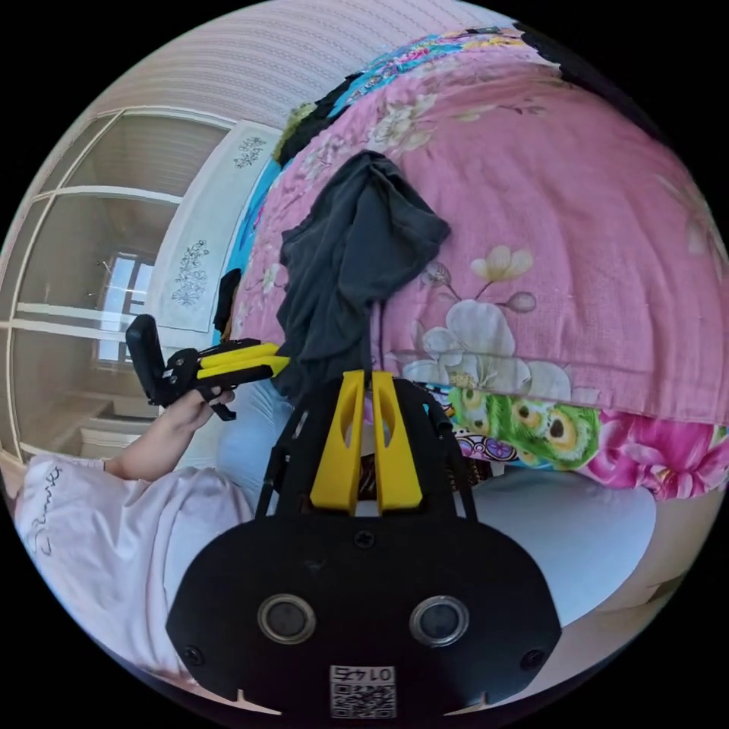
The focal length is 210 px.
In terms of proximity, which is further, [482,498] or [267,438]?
[267,438]

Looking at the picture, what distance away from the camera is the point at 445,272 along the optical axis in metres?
0.160

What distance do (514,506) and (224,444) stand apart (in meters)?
0.592

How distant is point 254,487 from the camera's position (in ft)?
1.198

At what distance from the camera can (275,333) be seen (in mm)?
419

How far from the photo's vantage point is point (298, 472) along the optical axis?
66mm

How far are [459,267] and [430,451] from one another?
14.7 centimetres

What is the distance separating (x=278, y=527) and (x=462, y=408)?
162 millimetres

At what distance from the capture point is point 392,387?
0.345ft

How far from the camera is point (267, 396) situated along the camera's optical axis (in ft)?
1.870

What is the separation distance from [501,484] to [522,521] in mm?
65

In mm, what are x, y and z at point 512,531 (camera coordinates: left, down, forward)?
(-123, 133, 123)

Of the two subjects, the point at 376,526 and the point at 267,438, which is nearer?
the point at 376,526

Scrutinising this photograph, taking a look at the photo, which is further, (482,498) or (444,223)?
(482,498)

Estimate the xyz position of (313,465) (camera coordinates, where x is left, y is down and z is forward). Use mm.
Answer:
(19, 32, 69)

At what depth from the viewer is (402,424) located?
0.277 feet

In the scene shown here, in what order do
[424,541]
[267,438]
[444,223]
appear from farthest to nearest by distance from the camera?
[267,438] → [444,223] → [424,541]

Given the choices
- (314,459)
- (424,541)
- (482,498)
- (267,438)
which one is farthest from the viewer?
(267,438)

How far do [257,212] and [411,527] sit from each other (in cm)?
142.5

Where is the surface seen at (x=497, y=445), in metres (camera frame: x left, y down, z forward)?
(-0.128, 0.071, 0.177)

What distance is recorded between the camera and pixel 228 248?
1.091 meters

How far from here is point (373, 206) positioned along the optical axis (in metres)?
0.191

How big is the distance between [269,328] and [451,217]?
1.368 ft
